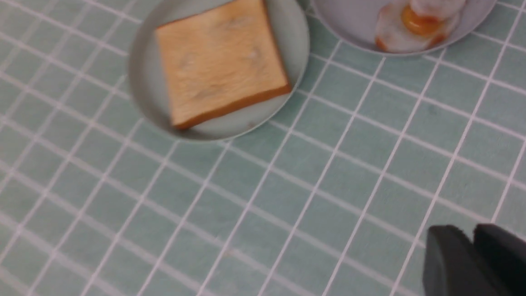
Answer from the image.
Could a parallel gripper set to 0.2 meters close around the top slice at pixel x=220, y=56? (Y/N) Y
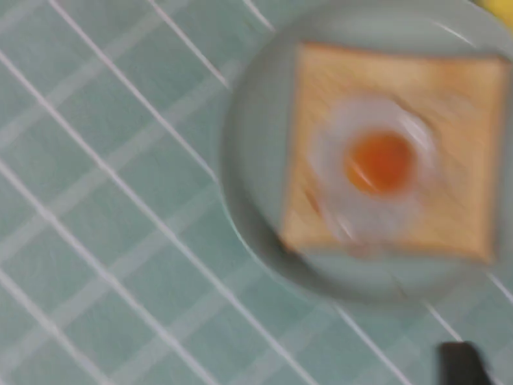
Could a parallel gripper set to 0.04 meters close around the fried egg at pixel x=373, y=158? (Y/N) N
